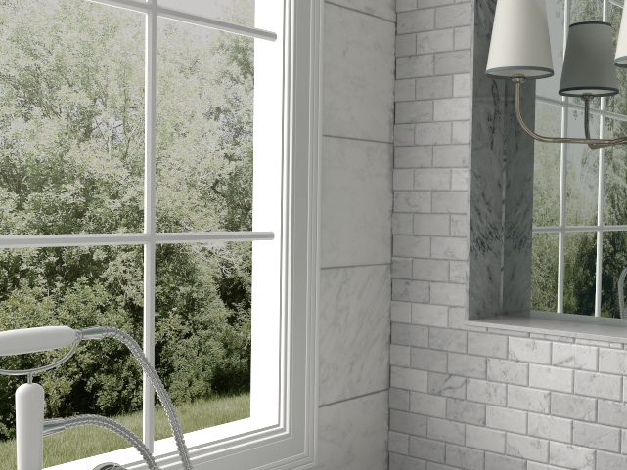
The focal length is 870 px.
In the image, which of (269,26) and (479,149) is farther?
(479,149)

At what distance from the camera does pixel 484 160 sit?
2.48 meters

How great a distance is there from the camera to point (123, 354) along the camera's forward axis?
8090 mm

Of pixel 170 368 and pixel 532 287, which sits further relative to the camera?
pixel 170 368

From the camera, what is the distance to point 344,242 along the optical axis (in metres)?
2.47

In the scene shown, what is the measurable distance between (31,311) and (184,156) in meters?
2.09

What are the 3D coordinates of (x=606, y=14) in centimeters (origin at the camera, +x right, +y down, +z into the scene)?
(81, -61, 234)

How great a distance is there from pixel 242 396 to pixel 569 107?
23.7ft

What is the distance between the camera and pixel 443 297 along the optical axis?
2504 mm

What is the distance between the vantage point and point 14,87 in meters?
7.24

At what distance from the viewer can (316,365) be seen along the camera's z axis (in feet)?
7.84

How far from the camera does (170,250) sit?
8445mm

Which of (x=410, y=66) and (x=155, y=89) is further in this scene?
(x=410, y=66)

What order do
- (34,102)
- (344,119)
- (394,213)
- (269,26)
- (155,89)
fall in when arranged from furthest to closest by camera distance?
(34,102) → (394,213) → (344,119) → (269,26) → (155,89)

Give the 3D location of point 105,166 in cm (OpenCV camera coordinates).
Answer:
(-184, -61, 788)

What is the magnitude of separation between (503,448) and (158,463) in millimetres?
957

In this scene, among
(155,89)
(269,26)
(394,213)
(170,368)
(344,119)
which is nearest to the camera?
(155,89)

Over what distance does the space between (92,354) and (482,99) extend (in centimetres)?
609

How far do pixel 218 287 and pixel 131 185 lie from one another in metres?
1.46

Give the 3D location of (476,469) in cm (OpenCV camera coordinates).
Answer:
(46, 67, 244)

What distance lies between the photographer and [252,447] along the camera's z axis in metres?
2.22

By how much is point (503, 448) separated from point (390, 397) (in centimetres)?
41

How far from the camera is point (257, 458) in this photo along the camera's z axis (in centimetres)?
224
